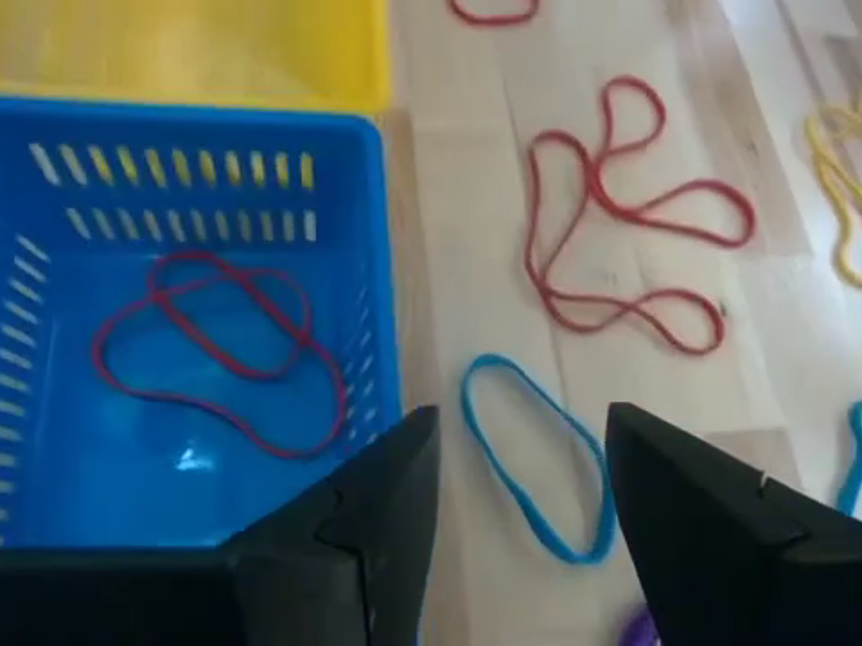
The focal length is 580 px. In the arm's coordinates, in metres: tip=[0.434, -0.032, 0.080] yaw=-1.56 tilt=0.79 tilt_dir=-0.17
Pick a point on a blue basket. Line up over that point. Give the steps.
Blue basket: at (56, 191)
Where the gripper would land: (462, 498)
Gap right in the image ~ -0.127 m
Gap up in the image ~ 0.079 m
Image right, in the arm's axes = (cos(yaw), sin(yaw)) = (cos(-1.56), sin(-1.56)) = (0.011, -1.000)
Image up, in the arm's axes = (-sin(yaw), cos(yaw)) = (1.000, 0.011)
Move = gap right * image right + gap up * image up = -0.127 * (0.011, -1.000) + 0.079 * (1.000, 0.011) = (0.078, 0.128) m
New position = tip + move = (0.434, -0.032) + (0.078, 0.128) = (0.512, 0.096) m
Length of the move = sqrt(0.078**2 + 0.128**2) = 0.150 m
Lined up before the move (within 0.02 m)? 0.150 >= 0.02, so no
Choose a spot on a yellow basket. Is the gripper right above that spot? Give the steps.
Yellow basket: at (291, 54)
Where the gripper would land: (462, 498)
Gap right in the image ~ -0.075 m
Gap up in the image ~ 0.174 m
Image right, in the arm's axes = (cos(yaw), sin(yaw)) = (cos(-1.56), sin(-1.56)) = (0.011, -1.000)
Image up, in the arm's axes = (-sin(yaw), cos(yaw)) = (1.000, 0.011)
Move = gap right * image right + gap up * image up = -0.075 * (0.011, -1.000) + 0.174 * (1.000, 0.011) = (0.173, 0.077) m
New position = tip + move = (0.434, -0.032) + (0.173, 0.077) = (0.607, 0.045) m
Length of the move = sqrt(0.173**2 + 0.077**2) = 0.189 m
Lined up (within 0.02 m)? 0.189 >= 0.02, so no
